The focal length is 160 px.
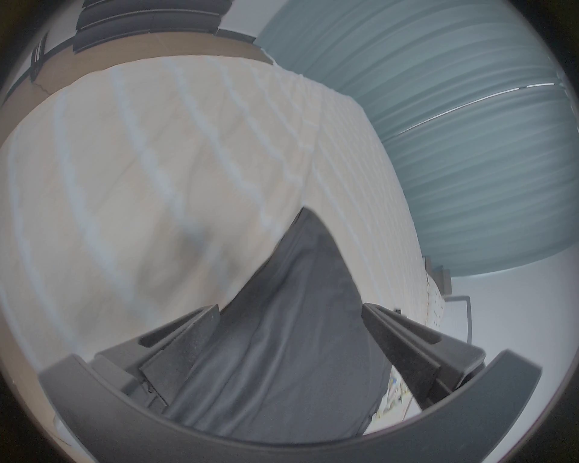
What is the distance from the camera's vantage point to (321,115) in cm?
34.2

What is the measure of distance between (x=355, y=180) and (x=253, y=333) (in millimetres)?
393

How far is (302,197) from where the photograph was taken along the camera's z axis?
0.730ft

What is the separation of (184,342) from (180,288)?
0.227 ft

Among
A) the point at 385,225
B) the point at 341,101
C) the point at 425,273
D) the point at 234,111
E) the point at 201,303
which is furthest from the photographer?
the point at 425,273

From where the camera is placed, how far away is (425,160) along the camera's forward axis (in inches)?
37.07

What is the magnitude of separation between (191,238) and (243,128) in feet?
0.513

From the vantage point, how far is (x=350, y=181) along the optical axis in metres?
0.350

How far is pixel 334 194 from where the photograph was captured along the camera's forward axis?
0.941ft

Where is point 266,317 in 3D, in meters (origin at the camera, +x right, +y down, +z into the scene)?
(-0.021, 0.084, 0.140)

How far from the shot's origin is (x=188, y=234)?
0.123m

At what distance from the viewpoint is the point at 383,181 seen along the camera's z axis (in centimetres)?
58.8

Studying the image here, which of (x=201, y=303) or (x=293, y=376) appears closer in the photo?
(x=201, y=303)

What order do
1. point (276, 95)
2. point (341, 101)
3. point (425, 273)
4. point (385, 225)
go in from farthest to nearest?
point (425, 273), point (341, 101), point (385, 225), point (276, 95)

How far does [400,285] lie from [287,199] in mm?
554

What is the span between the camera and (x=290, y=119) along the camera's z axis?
9.94 inches

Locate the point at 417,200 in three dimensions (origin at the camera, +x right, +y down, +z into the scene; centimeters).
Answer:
(117.5, -28.5, 116.4)

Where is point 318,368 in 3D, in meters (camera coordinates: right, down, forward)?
(0.041, 0.186, 0.169)

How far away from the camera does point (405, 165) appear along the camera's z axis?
106.7cm

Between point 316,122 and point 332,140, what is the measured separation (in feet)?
0.209

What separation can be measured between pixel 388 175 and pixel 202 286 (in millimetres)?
915

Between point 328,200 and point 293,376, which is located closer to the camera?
point 293,376

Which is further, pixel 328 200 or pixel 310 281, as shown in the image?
pixel 328 200
